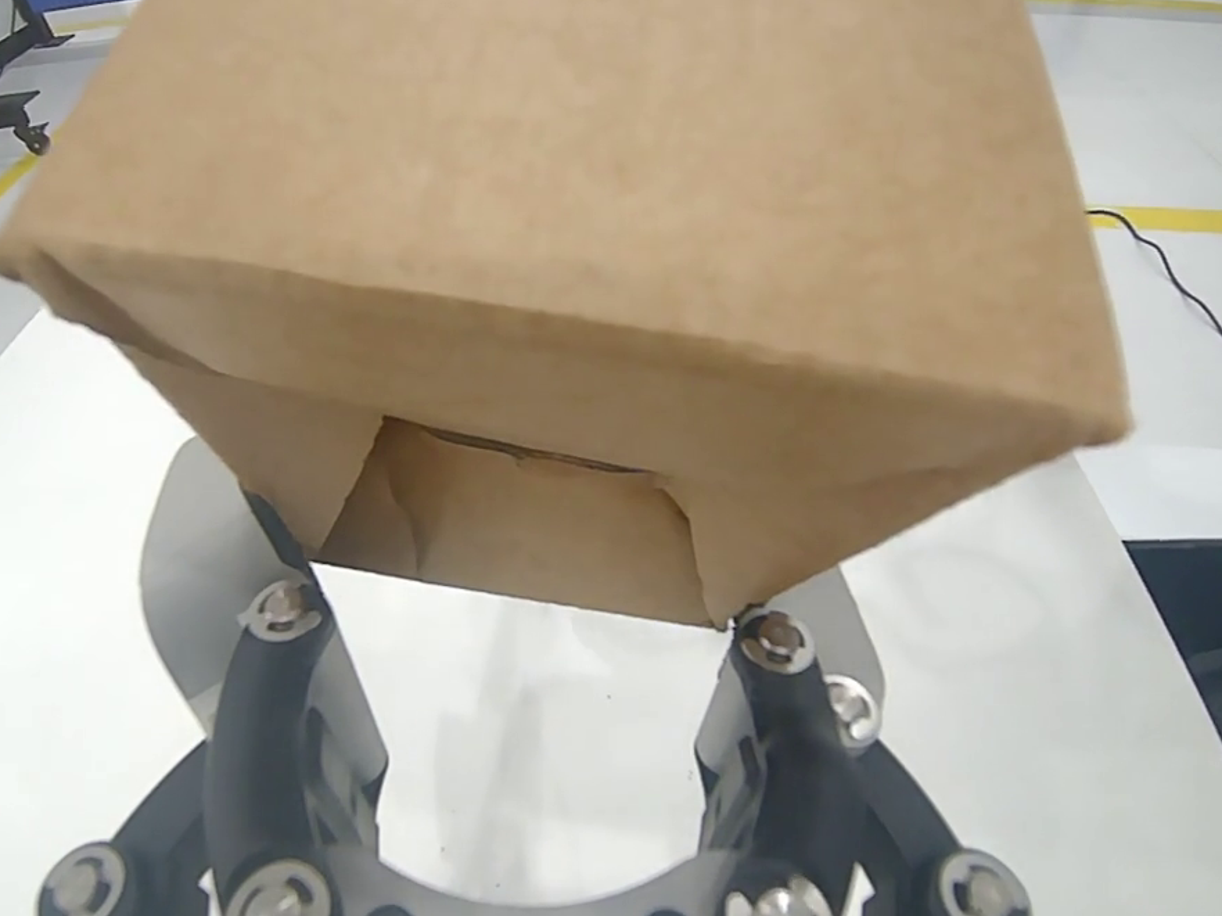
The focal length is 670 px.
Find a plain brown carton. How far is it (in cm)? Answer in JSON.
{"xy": [600, 209], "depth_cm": 5.0}
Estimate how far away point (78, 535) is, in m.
0.306
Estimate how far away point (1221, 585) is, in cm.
52.5
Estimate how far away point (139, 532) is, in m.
0.305
